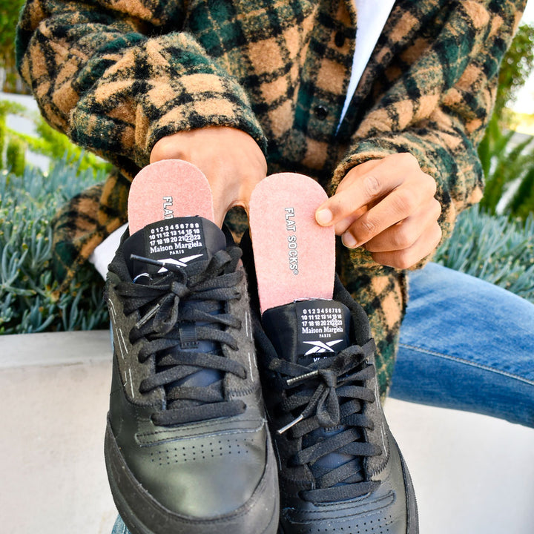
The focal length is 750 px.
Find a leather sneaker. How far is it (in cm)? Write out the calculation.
Pixel: (185, 389)
Edge pixels: (170, 219), (201, 533)
Apparent size = sqrt((201 - 170)**2 + (533 - 219)**2) = 316 px
Actual size ~ 21.2 cm
Depth = focal length * actual size / apparent size = 750 * 21.2 / 316 = 50.3 cm
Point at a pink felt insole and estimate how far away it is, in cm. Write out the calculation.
Pixel: (291, 241)
Edge pixels: (283, 173), (297, 299)
Apparent size = sqrt((297 - 283)**2 + (299 - 173)**2) = 127 px
Actual size ~ 9.9 cm
Depth = focal length * actual size / apparent size = 750 * 9.9 / 127 = 58.5 cm
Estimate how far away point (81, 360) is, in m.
0.700
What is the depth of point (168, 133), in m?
0.531
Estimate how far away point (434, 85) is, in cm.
66.4
